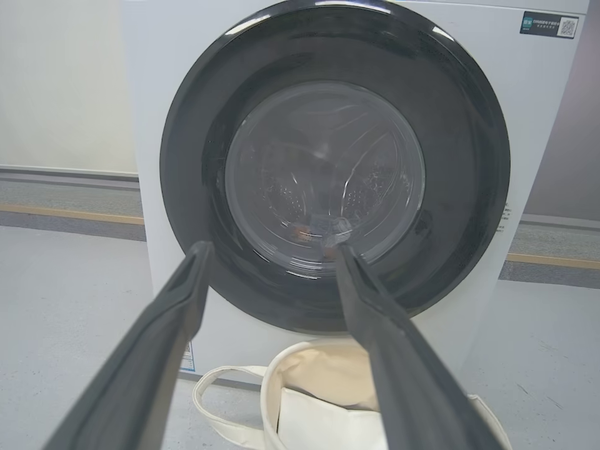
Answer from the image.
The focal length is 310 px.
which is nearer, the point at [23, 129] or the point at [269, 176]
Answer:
point at [269, 176]
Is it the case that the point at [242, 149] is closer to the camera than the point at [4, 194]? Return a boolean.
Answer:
True
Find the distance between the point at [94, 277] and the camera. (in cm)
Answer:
101.1
